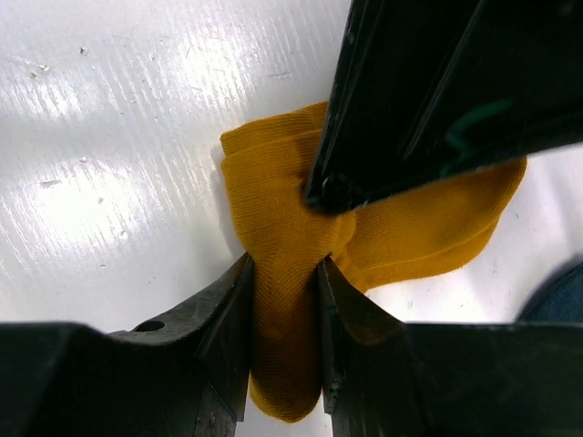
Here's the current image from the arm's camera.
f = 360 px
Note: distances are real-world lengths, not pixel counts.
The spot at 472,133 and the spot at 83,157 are 13.8 cm apart.
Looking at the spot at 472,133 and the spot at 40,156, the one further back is the spot at 40,156.
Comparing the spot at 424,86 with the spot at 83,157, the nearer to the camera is the spot at 424,86.
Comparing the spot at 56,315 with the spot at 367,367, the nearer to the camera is the spot at 367,367.
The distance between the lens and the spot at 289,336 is 12.3 cm.
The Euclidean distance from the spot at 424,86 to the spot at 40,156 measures 13.8 cm.
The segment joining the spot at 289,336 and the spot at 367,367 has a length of 7.8 cm.
